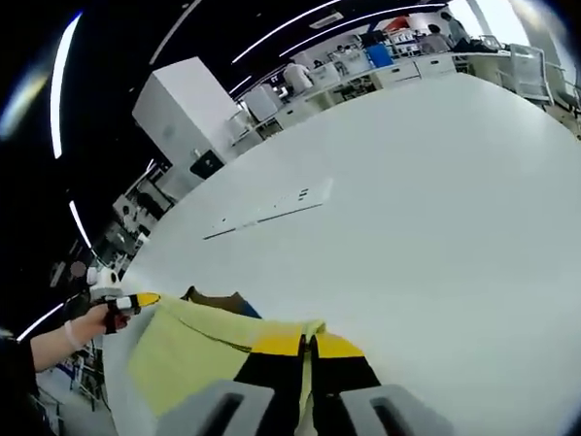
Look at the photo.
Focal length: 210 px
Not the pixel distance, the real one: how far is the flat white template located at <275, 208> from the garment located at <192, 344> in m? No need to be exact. about 0.22m
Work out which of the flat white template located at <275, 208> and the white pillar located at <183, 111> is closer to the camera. the flat white template
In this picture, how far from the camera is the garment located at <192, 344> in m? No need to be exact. about 0.17m
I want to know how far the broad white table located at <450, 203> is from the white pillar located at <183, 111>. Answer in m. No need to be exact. about 2.91m
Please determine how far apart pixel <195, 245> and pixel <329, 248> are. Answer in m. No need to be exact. about 0.35m
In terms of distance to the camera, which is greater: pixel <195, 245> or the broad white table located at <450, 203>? pixel <195, 245>
